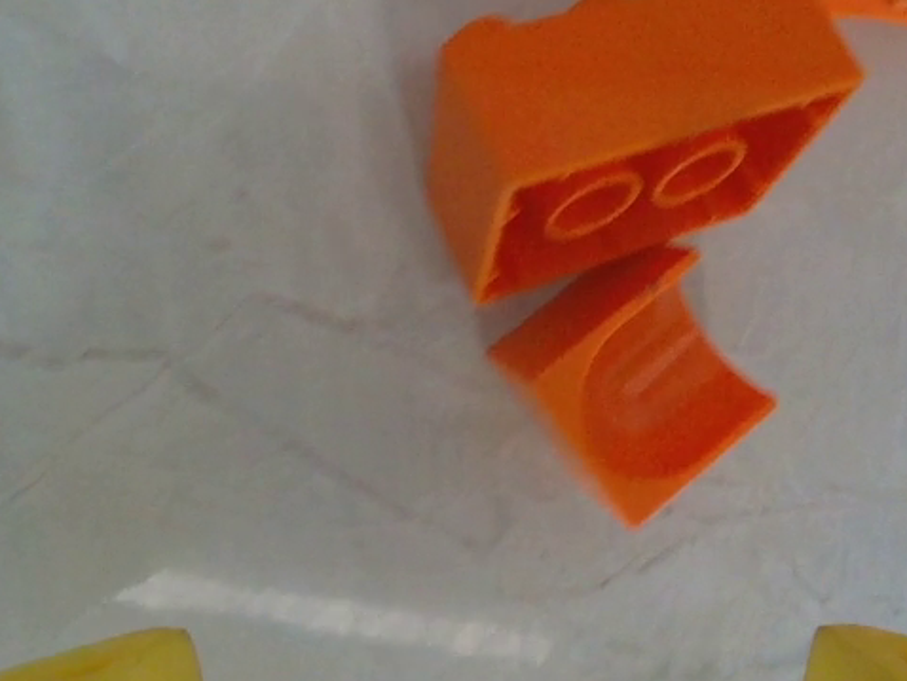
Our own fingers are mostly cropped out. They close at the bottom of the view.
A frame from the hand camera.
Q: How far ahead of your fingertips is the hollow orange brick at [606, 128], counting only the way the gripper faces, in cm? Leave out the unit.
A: 1.6
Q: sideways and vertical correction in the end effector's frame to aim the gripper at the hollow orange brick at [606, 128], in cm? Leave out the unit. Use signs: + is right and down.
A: (1.1, -6.2)
